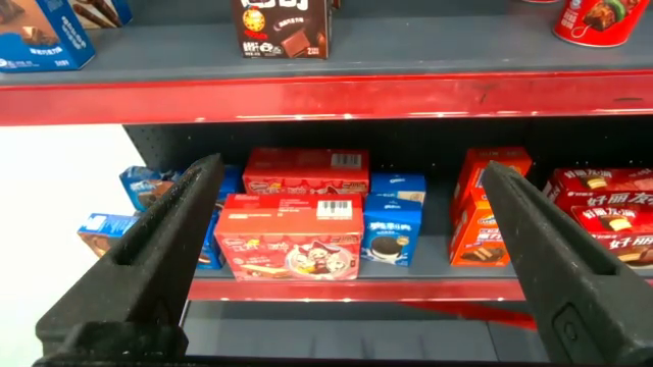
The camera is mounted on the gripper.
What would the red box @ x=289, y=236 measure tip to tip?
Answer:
close to 238 millimetres
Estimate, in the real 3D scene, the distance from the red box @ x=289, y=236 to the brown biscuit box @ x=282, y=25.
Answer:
About 318 millimetres apart.
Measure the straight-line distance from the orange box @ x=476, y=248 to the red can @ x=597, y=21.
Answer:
About 387 millimetres apart.
